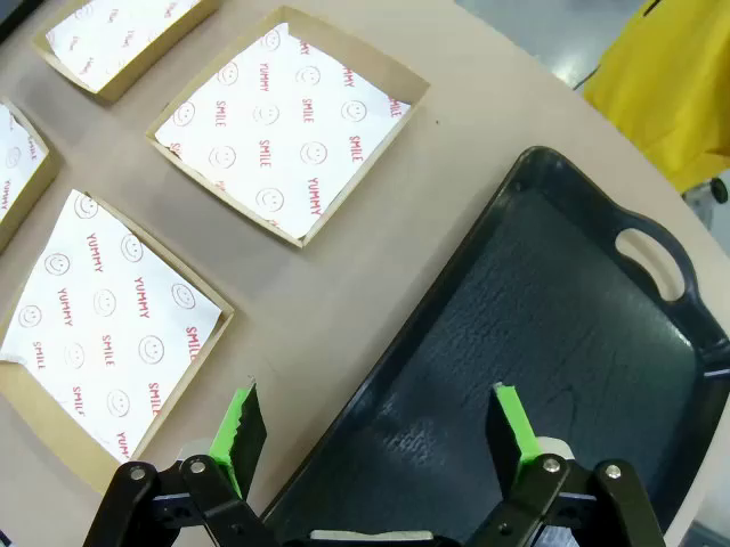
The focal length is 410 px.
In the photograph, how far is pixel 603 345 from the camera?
268mm

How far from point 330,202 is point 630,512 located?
0.775ft

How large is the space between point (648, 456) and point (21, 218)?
0.521 metres

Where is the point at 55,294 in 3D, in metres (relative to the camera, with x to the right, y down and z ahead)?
(-0.202, 0.007, 0.216)

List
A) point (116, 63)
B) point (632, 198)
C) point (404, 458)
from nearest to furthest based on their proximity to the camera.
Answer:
point (404, 458) < point (116, 63) < point (632, 198)

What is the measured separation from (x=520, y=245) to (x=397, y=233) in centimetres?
8.7

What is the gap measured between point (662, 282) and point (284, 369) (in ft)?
1.001

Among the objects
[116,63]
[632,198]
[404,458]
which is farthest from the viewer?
[632,198]

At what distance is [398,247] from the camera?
0.266 metres

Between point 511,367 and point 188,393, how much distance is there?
206mm

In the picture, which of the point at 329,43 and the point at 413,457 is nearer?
the point at 413,457

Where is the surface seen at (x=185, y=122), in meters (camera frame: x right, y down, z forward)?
(-0.121, -0.108, 0.247)

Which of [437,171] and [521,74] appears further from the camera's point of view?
[521,74]

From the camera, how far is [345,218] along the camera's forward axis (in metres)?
0.265

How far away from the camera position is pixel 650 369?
10.73 inches

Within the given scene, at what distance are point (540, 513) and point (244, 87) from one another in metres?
0.299

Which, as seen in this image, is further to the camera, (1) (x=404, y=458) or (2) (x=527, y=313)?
(2) (x=527, y=313)

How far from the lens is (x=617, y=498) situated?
0.239 ft

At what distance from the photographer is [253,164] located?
0.859ft

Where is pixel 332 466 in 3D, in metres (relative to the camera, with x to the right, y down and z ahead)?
(-0.020, 0.109, 0.230)

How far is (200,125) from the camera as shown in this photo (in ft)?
0.835

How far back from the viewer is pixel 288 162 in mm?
265

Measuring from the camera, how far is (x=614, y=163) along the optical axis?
0.305 m
